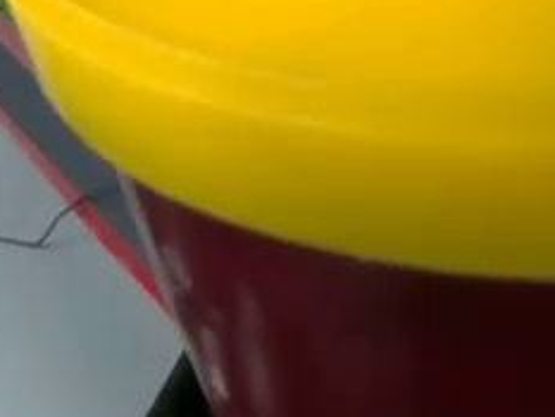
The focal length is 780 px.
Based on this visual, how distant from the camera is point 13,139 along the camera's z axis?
1759 millimetres

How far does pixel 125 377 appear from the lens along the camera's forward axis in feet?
4.46

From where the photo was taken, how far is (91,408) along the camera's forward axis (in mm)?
1345

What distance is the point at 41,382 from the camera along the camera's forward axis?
55.32 inches

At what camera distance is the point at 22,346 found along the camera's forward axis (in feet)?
4.78

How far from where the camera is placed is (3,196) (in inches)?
65.86
